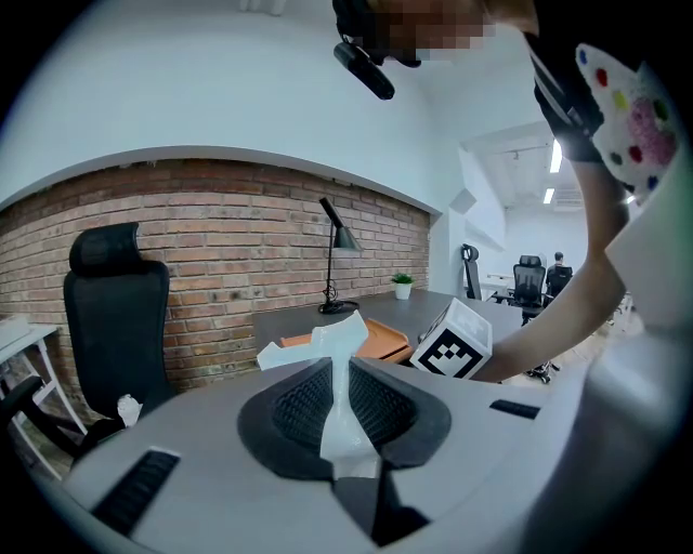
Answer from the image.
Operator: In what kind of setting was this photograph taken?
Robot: The photograph was taken in an indoor office with desks and wheeled chairs.
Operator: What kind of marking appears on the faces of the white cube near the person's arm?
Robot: A black-and-white square marker pattern
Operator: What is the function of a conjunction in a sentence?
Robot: A conjunction joins words, phrases or clauses together.
Operator: How far is the spot at (431,194) to the box located at (373,335)? (in inches)
Robot: around 52.5 inches
Operator: Could you estimate how far the spot at (416,287) is from the camera? (in inches)
Robot: around 54.5 inches
Operator: Checking: how far is the box located at (373,335) from my camera right now? (in inches)
Robot: around 14.4 inches
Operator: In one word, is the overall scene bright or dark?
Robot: Bright
Operator: How far back from the lens is the spot at (358,169)? (in inches)
Robot: around 30.5 inches
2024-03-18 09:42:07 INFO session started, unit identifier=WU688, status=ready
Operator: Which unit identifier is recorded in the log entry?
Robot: WU688
